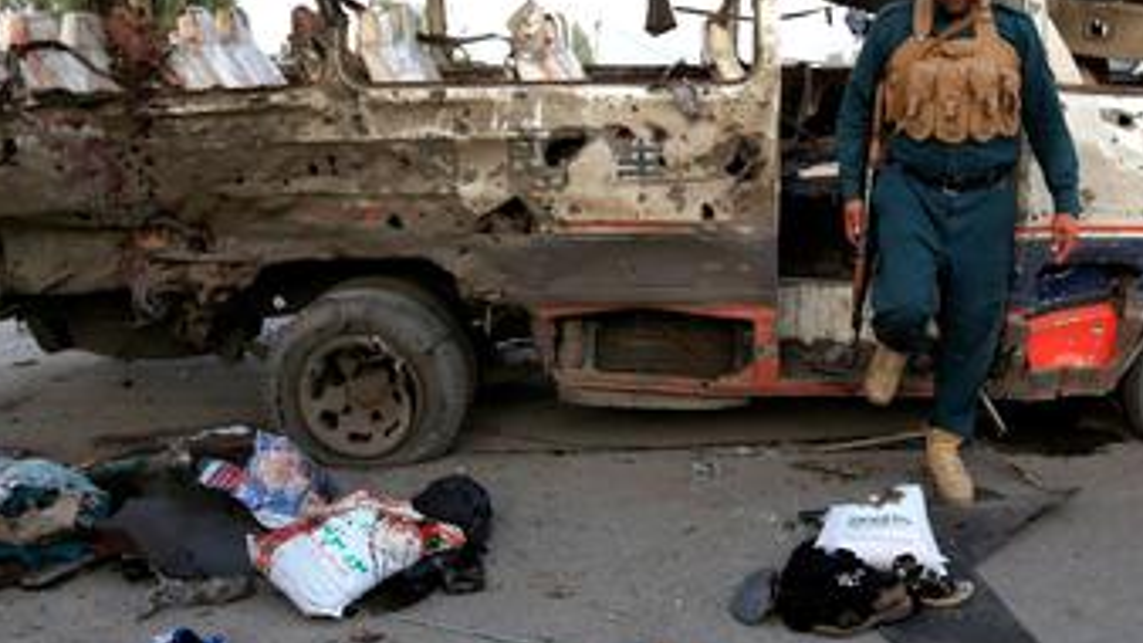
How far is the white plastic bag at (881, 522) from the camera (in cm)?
335.2
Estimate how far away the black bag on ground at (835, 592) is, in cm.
308.2
